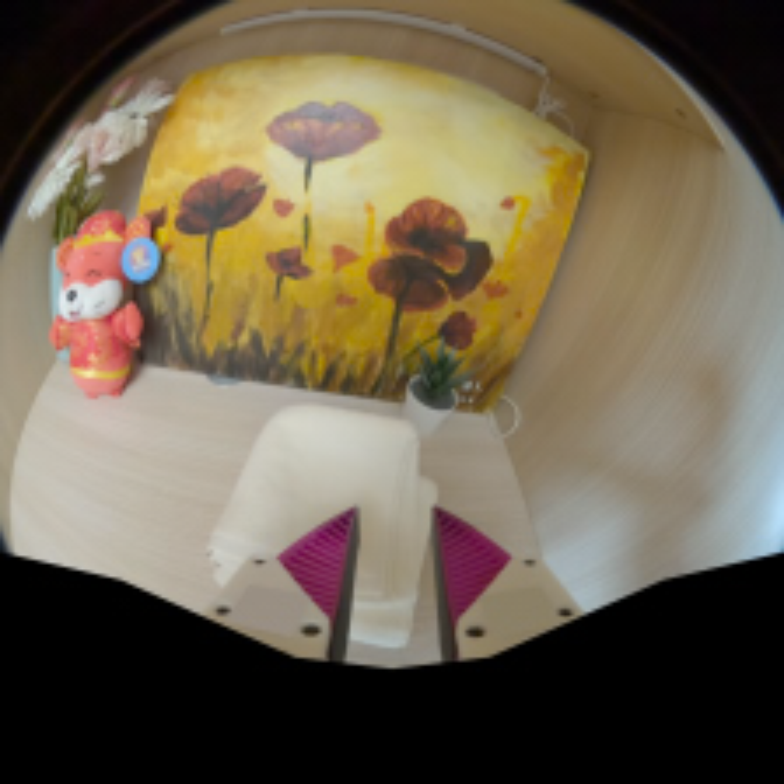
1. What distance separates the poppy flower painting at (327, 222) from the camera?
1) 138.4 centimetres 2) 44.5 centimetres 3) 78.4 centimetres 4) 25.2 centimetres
4
